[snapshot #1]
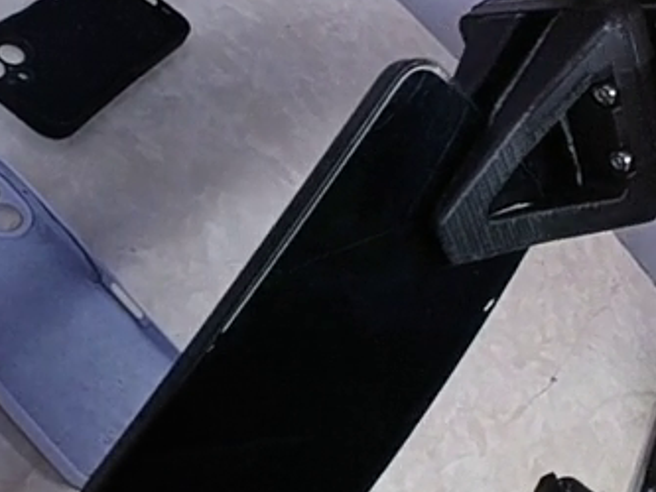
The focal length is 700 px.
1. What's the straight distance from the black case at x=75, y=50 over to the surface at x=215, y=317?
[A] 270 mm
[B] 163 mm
[A] 270 mm
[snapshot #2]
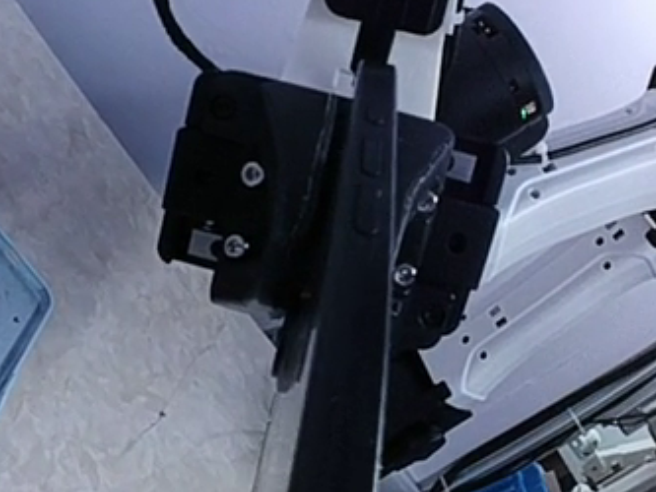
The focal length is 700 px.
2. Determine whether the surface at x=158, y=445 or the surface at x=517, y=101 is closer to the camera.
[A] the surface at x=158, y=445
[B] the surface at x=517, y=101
[B] the surface at x=517, y=101
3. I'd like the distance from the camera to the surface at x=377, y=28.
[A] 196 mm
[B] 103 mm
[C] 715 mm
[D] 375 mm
[A] 196 mm
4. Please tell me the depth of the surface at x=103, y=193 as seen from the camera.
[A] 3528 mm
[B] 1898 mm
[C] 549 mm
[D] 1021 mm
[C] 549 mm
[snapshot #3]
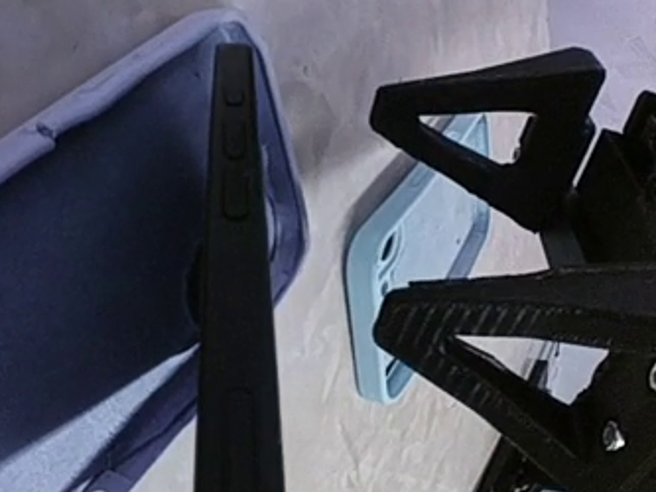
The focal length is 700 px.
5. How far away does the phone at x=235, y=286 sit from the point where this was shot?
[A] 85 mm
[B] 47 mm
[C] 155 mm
[A] 85 mm
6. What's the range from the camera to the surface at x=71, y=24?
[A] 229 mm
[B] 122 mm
[B] 122 mm
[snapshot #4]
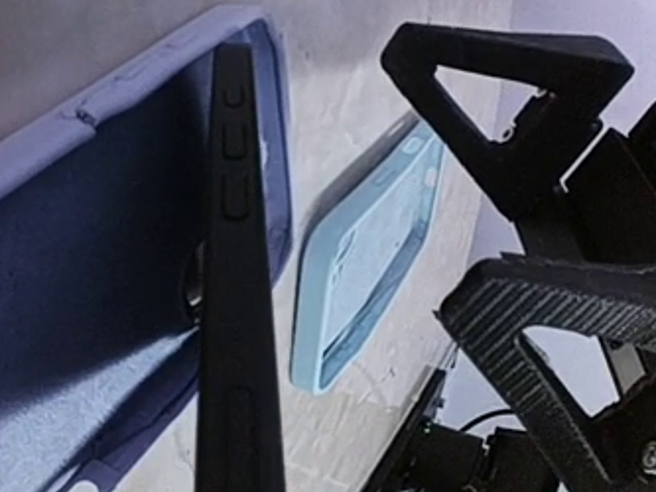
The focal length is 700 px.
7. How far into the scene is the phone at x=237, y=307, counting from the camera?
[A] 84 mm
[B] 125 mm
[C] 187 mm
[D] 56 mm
[A] 84 mm
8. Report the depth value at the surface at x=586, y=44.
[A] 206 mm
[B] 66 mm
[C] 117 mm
[A] 206 mm
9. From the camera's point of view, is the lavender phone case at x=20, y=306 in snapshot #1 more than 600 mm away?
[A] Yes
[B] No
[B] No
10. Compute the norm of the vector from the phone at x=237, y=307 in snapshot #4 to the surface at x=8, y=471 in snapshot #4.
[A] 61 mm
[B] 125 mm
[A] 61 mm
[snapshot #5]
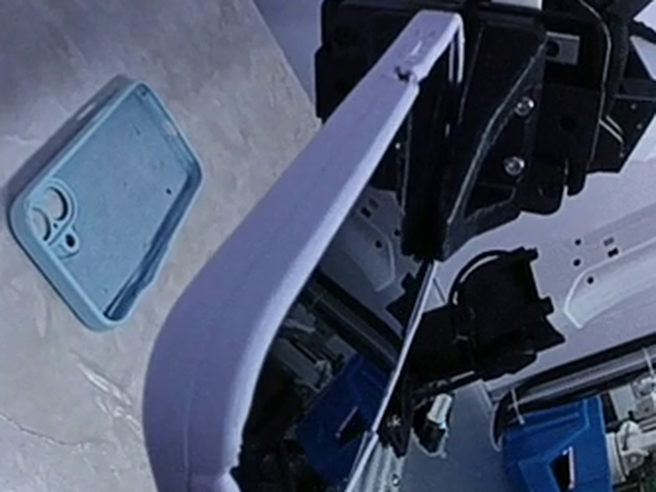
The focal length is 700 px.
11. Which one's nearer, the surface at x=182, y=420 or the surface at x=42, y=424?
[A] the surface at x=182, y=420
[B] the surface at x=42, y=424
[A] the surface at x=182, y=420
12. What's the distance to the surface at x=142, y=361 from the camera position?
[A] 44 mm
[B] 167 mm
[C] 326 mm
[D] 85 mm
[C] 326 mm
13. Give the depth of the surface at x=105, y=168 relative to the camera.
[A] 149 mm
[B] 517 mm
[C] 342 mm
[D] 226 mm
[C] 342 mm
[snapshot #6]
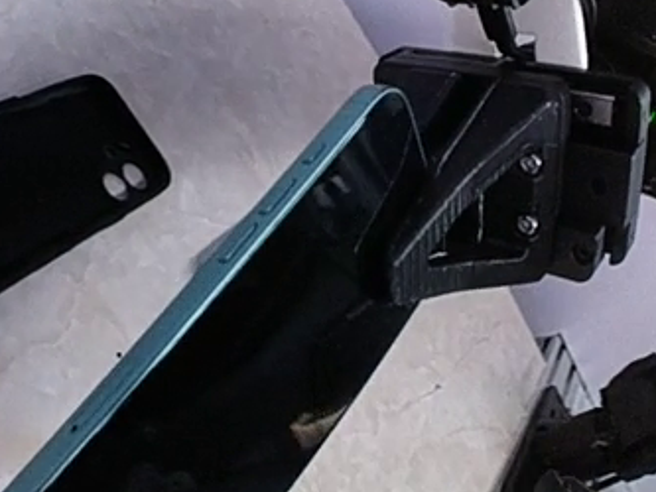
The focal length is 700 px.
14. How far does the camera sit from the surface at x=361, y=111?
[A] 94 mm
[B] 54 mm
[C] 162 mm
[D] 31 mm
[C] 162 mm
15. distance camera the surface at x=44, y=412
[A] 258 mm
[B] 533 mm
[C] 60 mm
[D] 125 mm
[A] 258 mm
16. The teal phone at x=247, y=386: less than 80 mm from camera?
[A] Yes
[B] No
[B] No
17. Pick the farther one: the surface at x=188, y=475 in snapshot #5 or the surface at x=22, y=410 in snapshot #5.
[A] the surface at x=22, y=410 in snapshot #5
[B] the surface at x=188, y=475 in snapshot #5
[A] the surface at x=22, y=410 in snapshot #5
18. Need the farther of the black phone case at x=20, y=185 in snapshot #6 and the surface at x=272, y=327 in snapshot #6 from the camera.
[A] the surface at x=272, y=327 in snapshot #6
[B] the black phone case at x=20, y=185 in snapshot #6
[B] the black phone case at x=20, y=185 in snapshot #6
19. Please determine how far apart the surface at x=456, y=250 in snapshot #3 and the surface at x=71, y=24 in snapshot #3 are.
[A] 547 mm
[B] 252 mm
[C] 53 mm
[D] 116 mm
[B] 252 mm
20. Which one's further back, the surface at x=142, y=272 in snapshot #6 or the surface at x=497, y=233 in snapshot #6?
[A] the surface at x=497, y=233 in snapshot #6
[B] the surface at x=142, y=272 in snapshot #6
[B] the surface at x=142, y=272 in snapshot #6
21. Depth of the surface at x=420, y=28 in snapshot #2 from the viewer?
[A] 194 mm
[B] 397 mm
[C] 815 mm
[A] 194 mm
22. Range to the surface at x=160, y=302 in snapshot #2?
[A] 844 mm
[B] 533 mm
[B] 533 mm
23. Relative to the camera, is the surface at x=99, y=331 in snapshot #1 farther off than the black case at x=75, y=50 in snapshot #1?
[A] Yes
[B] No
[B] No
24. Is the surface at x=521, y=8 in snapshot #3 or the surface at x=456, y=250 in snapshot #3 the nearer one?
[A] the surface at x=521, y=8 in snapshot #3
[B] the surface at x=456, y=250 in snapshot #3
[B] the surface at x=456, y=250 in snapshot #3
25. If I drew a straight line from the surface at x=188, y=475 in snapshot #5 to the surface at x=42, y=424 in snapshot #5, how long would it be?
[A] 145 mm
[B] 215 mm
[B] 215 mm
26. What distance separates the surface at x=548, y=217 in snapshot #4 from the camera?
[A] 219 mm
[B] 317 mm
[A] 219 mm
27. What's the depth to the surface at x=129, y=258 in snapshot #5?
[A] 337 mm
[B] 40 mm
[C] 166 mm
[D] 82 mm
[A] 337 mm
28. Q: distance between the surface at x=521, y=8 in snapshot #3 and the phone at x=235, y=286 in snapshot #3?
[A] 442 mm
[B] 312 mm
[A] 442 mm
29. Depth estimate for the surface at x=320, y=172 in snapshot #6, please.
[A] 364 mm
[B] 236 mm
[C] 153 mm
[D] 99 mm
[C] 153 mm
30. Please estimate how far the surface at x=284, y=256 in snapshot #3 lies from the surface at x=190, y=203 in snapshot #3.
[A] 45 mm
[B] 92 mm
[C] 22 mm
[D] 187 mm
[A] 45 mm
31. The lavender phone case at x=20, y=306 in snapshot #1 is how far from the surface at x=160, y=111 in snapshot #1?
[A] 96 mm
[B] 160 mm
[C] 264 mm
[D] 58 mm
[B] 160 mm
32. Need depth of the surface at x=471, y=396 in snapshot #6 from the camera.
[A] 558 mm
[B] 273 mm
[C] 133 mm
[A] 558 mm
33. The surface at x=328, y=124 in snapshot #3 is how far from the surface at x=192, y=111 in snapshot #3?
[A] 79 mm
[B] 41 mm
[A] 79 mm
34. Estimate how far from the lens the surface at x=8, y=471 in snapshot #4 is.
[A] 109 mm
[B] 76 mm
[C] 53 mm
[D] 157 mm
[A] 109 mm
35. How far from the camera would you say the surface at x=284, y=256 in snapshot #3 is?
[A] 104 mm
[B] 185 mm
[B] 185 mm
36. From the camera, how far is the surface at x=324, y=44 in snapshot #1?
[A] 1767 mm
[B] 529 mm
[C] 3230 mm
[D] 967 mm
[B] 529 mm
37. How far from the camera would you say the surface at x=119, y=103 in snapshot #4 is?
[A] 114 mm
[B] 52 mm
[A] 114 mm
